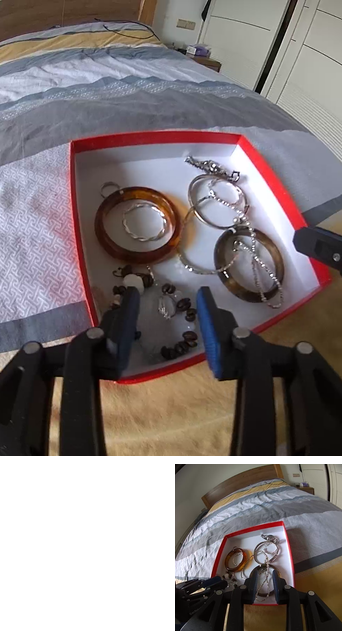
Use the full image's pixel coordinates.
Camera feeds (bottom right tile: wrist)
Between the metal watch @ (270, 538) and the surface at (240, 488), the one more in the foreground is the metal watch @ (270, 538).
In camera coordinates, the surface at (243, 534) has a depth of 261 mm.
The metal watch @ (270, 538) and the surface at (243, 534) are 95 mm apart.
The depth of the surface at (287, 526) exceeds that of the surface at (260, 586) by 77 mm.
